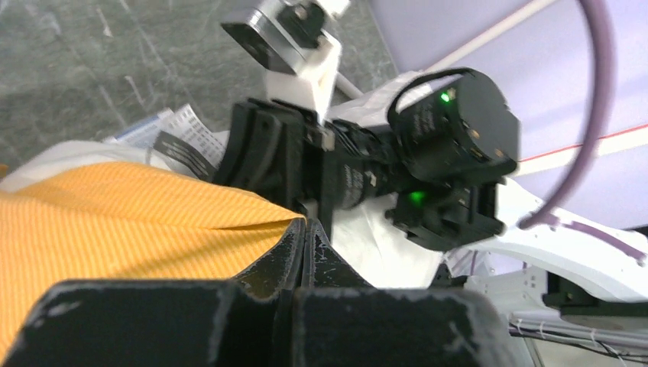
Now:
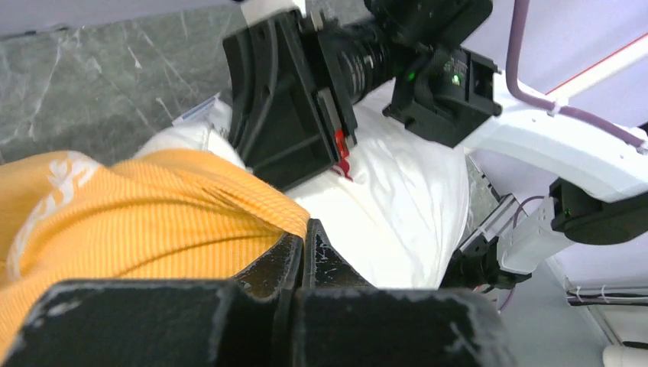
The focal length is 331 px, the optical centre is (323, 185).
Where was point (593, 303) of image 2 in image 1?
[530, 337]
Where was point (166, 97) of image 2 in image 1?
[138, 76]
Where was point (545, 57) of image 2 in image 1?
[536, 103]
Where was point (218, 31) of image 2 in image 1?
[208, 8]
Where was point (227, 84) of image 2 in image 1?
[210, 72]
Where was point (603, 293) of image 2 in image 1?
[541, 329]
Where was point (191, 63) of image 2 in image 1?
[172, 41]
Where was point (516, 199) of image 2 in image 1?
hidden
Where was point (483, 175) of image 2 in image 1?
hidden
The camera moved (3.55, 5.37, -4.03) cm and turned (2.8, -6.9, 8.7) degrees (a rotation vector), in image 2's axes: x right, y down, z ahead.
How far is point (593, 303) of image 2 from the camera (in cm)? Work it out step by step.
Same point in image 1: (530, 337)
Lens distortion: small
Without the rotation = (530, 337) rotated by (-2.8, 6.9, -8.7) degrees = (621, 332)
Parallax in y = 332 - 303 = 29 px
Pixels from centre = 332 - 185 = 147 px
Depth = (focal length * move down - pixels from centre * move ahead) / parallax = (331 * 5.37 - 147 * (-4.03)) / 29 = (1777.47 - (-592.41)) / 29 = 2369.88 / 29 = 81.7 cm
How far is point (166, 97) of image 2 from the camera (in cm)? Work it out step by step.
Same point in image 1: (138, 76)
Lens distortion: small
Without the rotation = (138, 76) rotated by (-2.8, 6.9, -8.7) degrees = (177, 124)
Parallax in y = 124 - 97 = 27 px
Pixels from centre = 124 - 185 = -61 px
Depth = (focal length * move down - pixels from centre * move ahead) / parallax = (331 * 5.37 - (-61) * (-4.03)) / 27 = (1777.47 - 245.83) / 27 = 1531.64 / 27 = 56.7 cm
